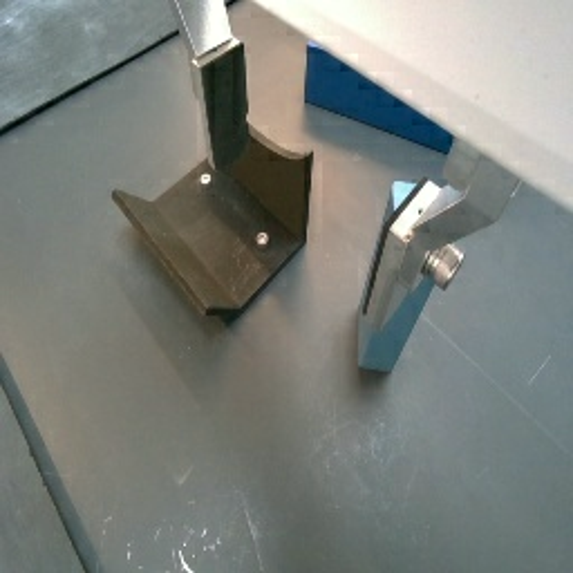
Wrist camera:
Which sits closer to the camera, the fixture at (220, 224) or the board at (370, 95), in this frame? It's the fixture.
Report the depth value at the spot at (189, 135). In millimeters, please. 365 millimeters or so.
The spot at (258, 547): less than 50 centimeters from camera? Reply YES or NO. YES
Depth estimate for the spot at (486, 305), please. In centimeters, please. I'd say 27.8 centimeters.
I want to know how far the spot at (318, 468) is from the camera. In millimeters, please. Estimated at 224 millimeters.
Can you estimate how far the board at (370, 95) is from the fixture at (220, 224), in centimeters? About 18.6 centimeters, straight-line.
